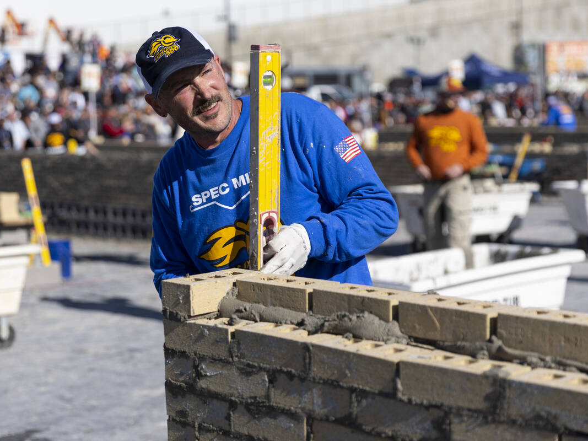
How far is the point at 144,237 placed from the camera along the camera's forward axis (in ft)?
48.4

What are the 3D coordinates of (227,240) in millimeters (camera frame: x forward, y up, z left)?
(2866, -67, 222)

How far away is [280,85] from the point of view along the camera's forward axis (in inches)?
103

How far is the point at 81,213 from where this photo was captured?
52.9 feet

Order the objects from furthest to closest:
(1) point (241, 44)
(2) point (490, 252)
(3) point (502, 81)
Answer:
(1) point (241, 44)
(3) point (502, 81)
(2) point (490, 252)

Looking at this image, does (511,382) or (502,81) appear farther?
(502,81)

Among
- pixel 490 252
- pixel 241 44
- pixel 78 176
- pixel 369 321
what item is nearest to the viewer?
pixel 369 321

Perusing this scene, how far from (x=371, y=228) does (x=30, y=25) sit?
4495 cm

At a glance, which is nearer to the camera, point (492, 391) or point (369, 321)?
point (492, 391)

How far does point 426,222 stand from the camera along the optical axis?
9451 millimetres

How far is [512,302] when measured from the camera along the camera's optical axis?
6.81 m

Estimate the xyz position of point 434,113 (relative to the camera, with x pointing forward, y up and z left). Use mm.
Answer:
(9420, 1172, -1536)

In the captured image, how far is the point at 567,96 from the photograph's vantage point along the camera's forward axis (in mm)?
38137

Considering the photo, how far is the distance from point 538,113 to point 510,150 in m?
15.0

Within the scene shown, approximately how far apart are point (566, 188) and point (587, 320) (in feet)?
32.3

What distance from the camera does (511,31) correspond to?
5840cm

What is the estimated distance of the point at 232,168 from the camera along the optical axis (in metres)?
2.83

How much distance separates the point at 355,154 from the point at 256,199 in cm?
40

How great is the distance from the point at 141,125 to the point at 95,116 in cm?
184

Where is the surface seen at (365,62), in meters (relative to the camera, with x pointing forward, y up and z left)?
(55.17, 10.11, -4.55)

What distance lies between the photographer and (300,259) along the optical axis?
259cm

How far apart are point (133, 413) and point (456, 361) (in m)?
4.52

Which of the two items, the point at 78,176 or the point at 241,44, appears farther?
the point at 241,44
